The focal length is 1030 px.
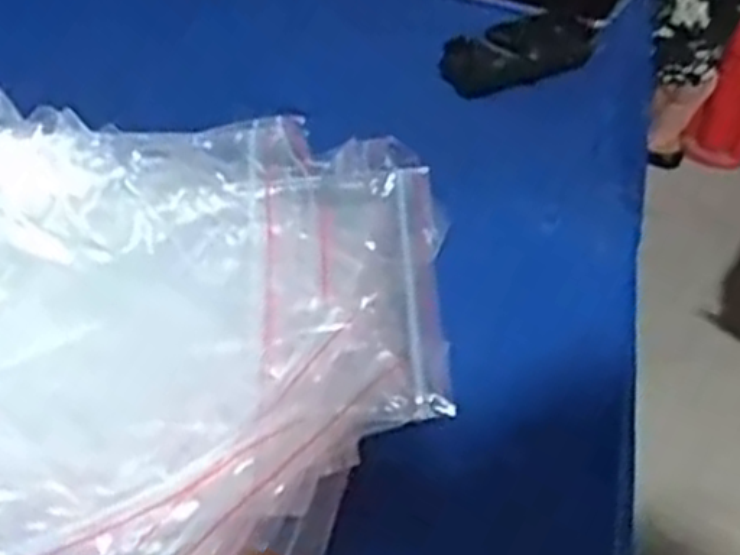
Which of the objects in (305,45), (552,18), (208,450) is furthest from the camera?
(305,45)

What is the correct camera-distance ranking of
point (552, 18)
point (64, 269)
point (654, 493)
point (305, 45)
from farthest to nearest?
1. point (654, 493)
2. point (305, 45)
3. point (552, 18)
4. point (64, 269)

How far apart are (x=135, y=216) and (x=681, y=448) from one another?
1.000m

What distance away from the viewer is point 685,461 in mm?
1370

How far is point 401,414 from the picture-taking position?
0.522 m

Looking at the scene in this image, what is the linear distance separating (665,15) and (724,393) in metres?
0.648

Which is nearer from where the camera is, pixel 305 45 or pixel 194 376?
pixel 194 376

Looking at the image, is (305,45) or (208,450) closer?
(208,450)

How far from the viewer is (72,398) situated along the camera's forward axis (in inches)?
20.54

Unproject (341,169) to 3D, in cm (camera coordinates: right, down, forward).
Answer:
(-1.7, -6.5, 62.8)

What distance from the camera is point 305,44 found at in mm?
1096

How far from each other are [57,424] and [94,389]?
0.026m

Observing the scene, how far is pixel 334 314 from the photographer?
1.780 feet

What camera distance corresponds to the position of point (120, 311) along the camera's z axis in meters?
0.554

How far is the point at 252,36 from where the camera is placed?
1117 mm

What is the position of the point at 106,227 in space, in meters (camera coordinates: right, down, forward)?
(-0.148, -0.028, 0.584)

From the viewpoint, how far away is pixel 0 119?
68.7 centimetres

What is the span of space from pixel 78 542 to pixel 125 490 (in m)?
0.032

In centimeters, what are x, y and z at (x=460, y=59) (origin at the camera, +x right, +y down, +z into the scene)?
(6.9, -16.6, 79.7)

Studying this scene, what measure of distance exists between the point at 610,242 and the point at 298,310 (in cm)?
23.3

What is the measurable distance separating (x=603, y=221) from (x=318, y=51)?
507 mm

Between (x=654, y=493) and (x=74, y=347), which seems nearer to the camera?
(x=74, y=347)

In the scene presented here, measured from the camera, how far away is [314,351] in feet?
1.739
